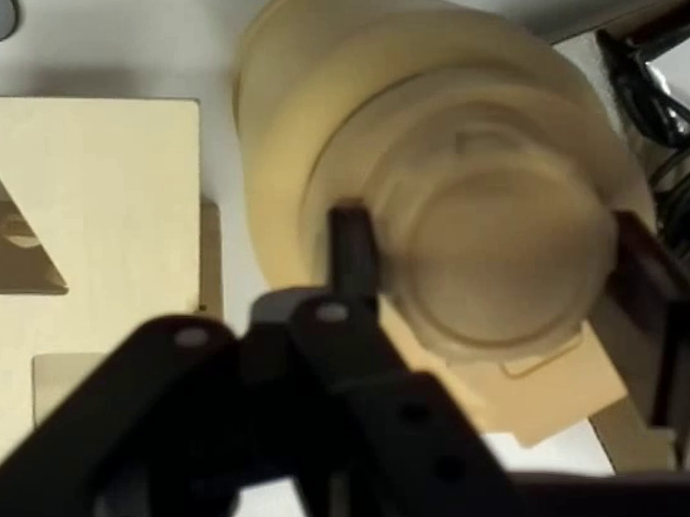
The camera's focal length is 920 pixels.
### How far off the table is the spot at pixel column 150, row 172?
13.3 centimetres.

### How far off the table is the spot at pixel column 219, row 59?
0.0 centimetres.

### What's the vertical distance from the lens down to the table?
40.5 centimetres.

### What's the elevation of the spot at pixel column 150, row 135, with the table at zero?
13.3 centimetres.

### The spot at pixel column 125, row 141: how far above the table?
13.3 centimetres.

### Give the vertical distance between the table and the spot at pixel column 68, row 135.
13.2 centimetres.

